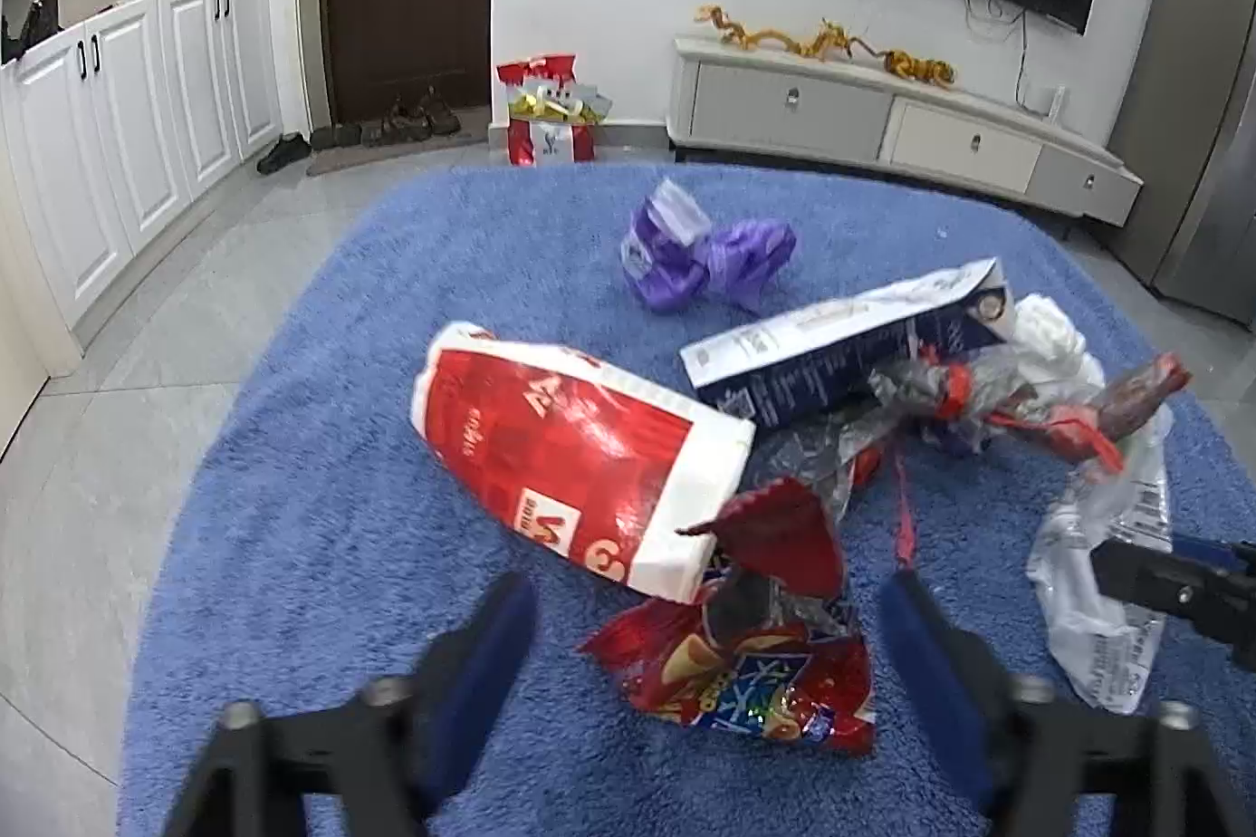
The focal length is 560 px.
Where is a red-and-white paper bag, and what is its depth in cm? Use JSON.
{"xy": [571, 453], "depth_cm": 15.5}
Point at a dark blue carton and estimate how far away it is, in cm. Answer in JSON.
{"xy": [835, 352], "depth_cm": 19.6}
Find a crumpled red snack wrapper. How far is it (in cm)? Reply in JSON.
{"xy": [753, 659], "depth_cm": 12.0}
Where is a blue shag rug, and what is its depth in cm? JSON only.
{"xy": [355, 543], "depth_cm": 16.3}
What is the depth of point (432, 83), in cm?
186.5
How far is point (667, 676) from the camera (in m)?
0.121
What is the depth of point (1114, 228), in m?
1.771
